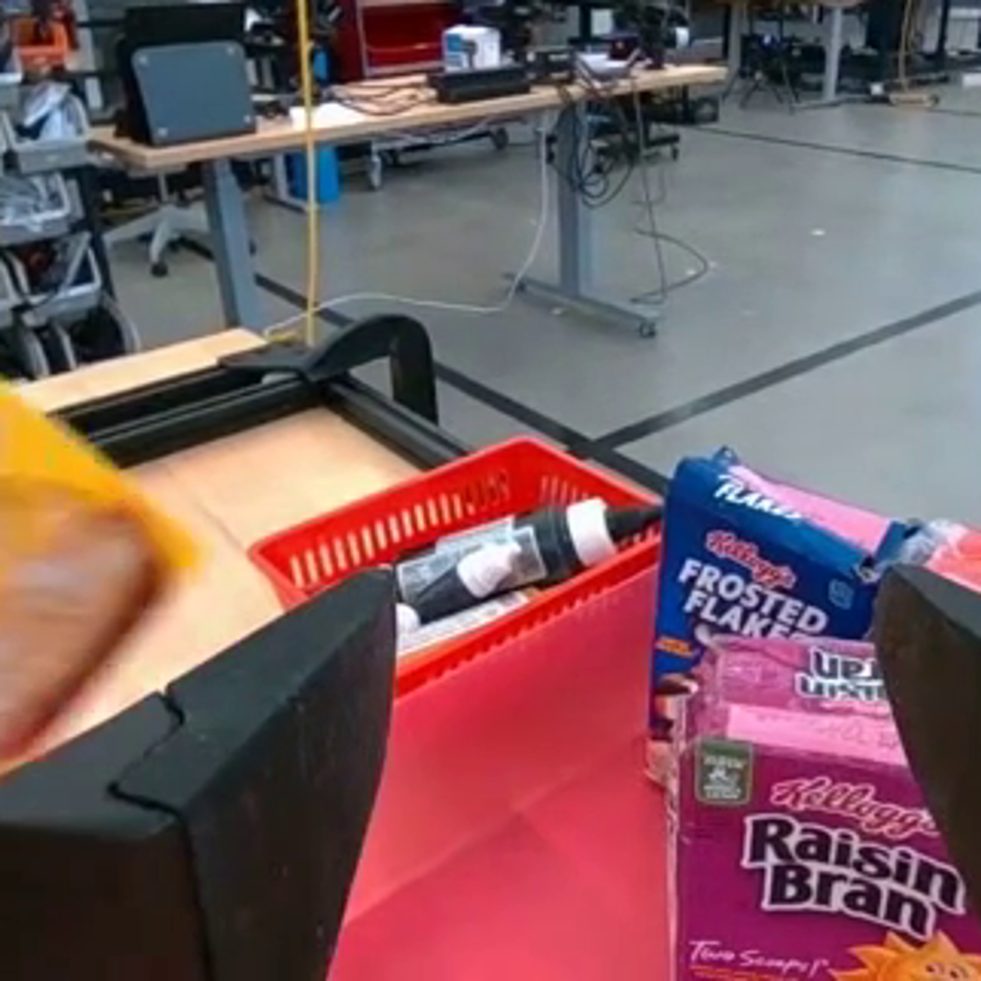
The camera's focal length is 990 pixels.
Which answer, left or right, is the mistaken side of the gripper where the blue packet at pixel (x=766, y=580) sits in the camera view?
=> Left.
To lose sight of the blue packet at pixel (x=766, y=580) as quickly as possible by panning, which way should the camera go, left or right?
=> Left.
